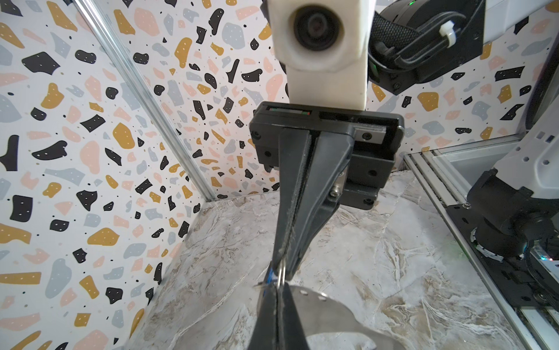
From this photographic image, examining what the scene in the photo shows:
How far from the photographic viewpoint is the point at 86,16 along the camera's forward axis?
18.97 inches

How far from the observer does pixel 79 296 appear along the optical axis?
0.41 meters

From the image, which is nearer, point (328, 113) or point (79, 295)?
point (328, 113)

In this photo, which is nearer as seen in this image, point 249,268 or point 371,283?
point 371,283

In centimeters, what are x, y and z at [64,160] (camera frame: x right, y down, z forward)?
(-45.2, -4.8, 41.8)

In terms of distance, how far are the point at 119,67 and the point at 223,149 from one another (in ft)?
1.16

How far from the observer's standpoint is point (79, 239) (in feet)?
1.38

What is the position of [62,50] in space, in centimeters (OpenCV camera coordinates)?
(-48.0, -28.3, 44.1)

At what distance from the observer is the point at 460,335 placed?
296 millimetres

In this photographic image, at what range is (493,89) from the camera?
48.9 centimetres

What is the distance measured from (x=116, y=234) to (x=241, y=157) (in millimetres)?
409

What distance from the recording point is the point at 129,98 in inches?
22.60

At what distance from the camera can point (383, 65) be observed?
171mm

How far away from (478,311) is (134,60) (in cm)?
92.9

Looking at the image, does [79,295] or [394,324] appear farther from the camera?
[79,295]

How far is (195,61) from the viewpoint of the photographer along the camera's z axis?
1.780ft

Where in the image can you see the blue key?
(270, 276)

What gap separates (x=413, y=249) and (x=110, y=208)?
0.71 meters
